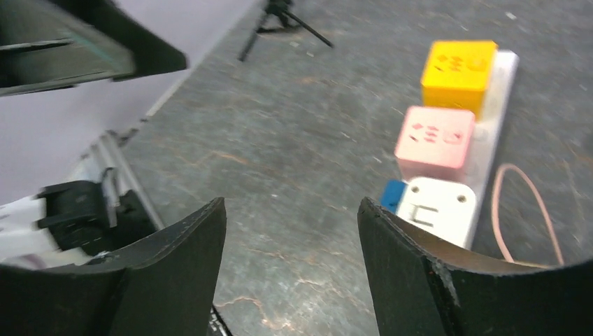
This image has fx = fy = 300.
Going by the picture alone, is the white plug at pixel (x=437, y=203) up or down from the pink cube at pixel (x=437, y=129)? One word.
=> down
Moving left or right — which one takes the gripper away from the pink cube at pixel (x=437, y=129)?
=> left
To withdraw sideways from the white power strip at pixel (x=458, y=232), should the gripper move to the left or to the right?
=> left
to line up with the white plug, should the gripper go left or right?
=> right
